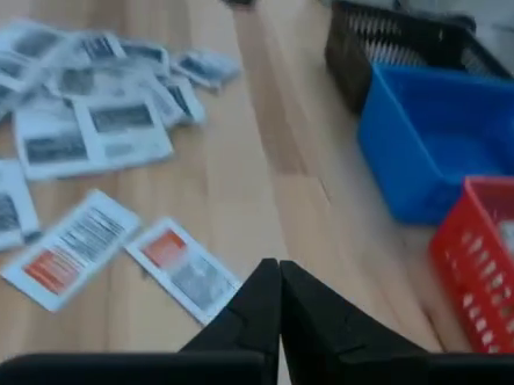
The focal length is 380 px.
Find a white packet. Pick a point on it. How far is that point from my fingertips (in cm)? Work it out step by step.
Where the fingertips would meet: pixel (280, 273), depth ~ 10.9 cm
White packet: pixel (55, 267), depth ~ 18.2 cm
Ahead = object depth - fingertip depth = 18.2 - 10.9 = 7.3 cm
Right of the fingertips ~ -10.1 cm
Down from the fingertips ~ 1.0 cm
Straight-line distance = sqrt(ahead**2 + right**2 + down**2) = sqrt(7.3**2 + (-10.1)**2 + 1.0**2) = 12.5 cm
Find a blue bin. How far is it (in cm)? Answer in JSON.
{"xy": [453, 125], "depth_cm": 32.8}
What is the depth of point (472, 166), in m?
0.316
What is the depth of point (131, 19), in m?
0.332
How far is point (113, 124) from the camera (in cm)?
24.5
